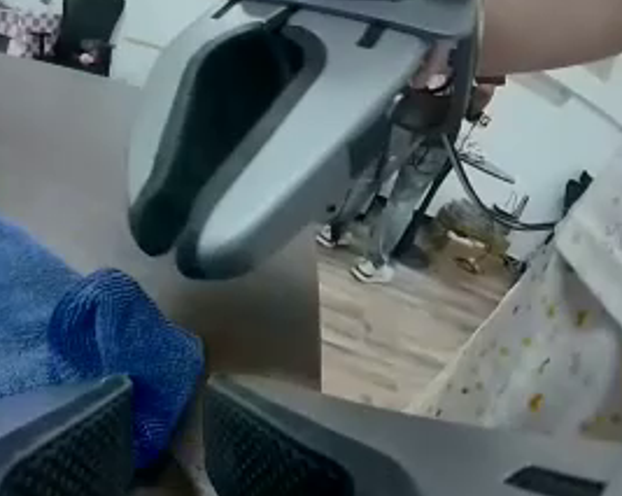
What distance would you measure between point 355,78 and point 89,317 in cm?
11.6

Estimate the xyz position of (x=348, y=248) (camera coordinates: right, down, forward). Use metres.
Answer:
(0.218, 0.001, 2.179)

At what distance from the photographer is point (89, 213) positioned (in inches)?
7.17

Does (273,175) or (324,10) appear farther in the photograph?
(324,10)

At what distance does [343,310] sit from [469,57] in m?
1.57

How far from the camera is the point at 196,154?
12.1cm

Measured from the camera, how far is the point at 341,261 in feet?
6.58

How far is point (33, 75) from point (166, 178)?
51.4cm

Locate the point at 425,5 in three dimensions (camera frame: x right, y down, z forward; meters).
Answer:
(0.043, -0.076, 0.106)

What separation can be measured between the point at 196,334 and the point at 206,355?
12mm

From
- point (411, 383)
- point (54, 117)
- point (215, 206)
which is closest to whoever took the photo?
point (215, 206)

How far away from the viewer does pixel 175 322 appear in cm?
15.0

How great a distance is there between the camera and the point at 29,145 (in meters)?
0.21

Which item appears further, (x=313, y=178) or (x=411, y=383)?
(x=411, y=383)

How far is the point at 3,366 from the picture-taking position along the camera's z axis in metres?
0.09

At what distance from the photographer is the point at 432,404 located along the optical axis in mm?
275

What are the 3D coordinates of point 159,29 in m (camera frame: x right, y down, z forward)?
(-1.011, -1.645, 2.143)

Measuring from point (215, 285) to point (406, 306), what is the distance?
1.85 m

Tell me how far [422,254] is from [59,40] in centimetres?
306.5

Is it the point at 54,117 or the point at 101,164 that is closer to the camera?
the point at 101,164

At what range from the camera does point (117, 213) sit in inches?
7.68

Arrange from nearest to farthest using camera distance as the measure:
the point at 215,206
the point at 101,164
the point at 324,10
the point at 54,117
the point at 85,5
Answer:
1. the point at 215,206
2. the point at 324,10
3. the point at 101,164
4. the point at 54,117
5. the point at 85,5

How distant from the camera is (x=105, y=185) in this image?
0.21 m
